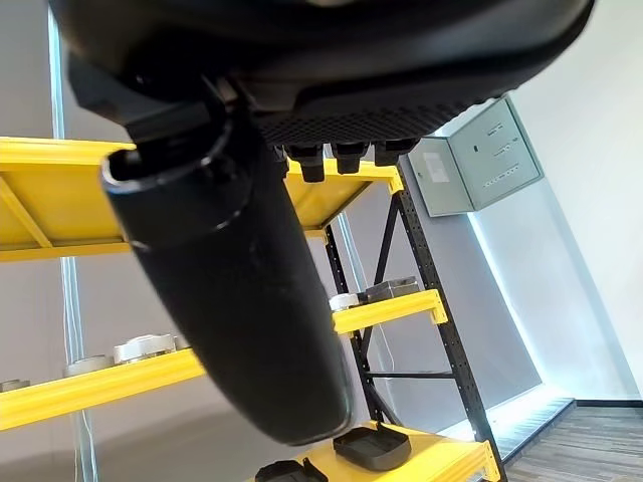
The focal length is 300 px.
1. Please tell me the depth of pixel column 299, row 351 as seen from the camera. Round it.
The depth is 3 inches.
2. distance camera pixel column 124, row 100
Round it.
Looks like 2 inches.
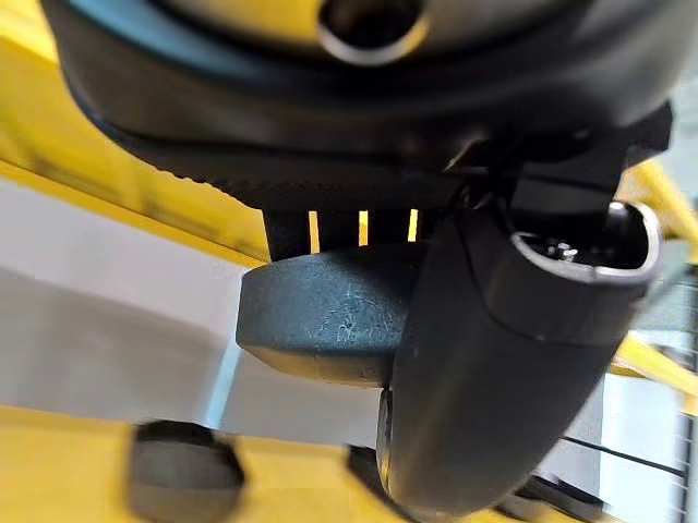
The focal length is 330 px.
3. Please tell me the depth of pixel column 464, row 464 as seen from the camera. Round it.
The depth is 3 inches.
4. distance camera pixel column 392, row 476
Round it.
Looks like 4 inches.
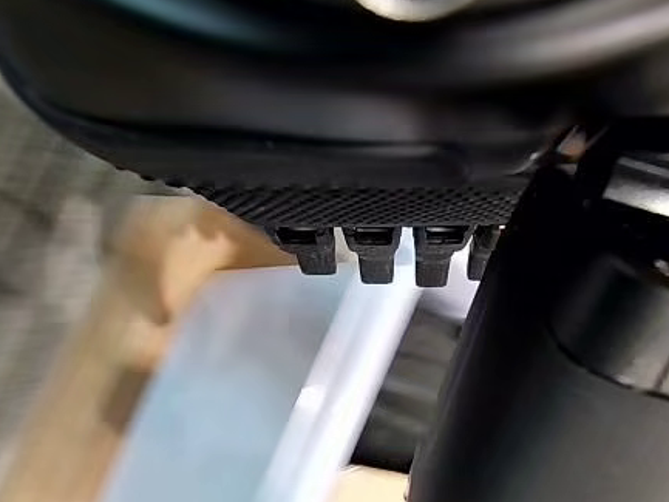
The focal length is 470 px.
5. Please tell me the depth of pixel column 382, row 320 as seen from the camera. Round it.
The depth is 10 inches.
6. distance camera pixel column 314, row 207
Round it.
Looks like 4 inches.
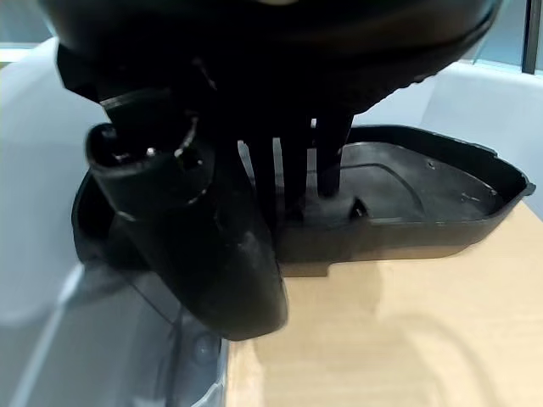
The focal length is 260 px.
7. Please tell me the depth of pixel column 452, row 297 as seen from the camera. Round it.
The depth is 5 inches.
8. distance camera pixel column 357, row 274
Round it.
Looks like 6 inches.
